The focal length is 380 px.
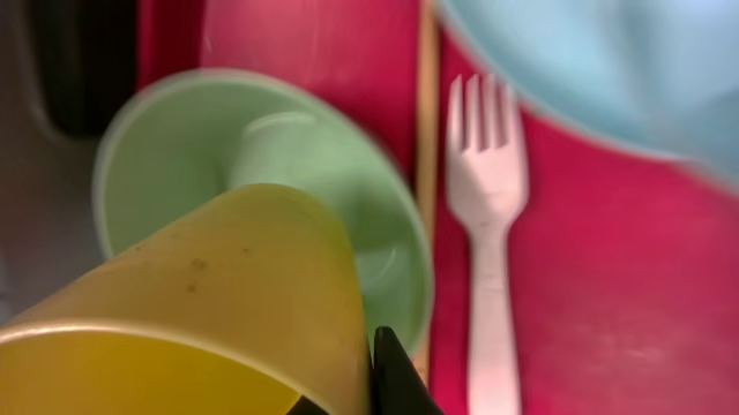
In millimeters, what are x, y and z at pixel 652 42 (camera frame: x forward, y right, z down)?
(104, 80, -46)

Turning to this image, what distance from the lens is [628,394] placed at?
15.3cm

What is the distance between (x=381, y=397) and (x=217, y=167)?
114mm

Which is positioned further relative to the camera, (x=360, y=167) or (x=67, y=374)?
(x=360, y=167)

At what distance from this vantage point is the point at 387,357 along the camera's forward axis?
0.073 metres

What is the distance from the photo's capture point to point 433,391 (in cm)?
17.6

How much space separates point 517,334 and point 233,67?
0.517 feet

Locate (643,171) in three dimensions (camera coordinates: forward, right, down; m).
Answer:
(0.121, 0.091, -0.012)

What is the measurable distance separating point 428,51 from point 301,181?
0.067 meters

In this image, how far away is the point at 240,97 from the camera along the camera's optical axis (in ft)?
0.393

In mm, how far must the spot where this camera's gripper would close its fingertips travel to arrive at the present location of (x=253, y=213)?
47

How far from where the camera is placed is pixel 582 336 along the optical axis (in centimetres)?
14.8

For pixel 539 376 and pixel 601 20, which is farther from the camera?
pixel 539 376

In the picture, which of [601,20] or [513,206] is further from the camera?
[513,206]

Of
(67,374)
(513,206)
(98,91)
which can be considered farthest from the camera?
(98,91)

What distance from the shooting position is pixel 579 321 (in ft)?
0.480

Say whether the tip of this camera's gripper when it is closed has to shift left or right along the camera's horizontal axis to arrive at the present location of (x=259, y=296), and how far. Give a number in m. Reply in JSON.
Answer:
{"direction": "left", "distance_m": 0.021}

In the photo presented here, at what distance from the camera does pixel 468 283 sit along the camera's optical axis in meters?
0.150

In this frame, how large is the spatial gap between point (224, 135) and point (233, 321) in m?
0.090

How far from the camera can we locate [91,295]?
0.208ft

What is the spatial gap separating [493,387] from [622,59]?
13.5 cm

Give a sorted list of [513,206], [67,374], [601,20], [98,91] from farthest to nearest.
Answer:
[98,91] → [513,206] → [601,20] → [67,374]

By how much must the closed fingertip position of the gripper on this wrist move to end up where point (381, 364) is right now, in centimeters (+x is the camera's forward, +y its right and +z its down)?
(-2.4, 0.3, -0.5)

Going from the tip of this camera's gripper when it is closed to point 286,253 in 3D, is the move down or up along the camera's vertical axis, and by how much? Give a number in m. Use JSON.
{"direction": "up", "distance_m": 0.023}

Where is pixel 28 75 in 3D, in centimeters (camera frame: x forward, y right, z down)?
(13.1, -11.9, -4.6)

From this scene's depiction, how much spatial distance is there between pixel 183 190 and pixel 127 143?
0.100 feet

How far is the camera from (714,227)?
122 millimetres
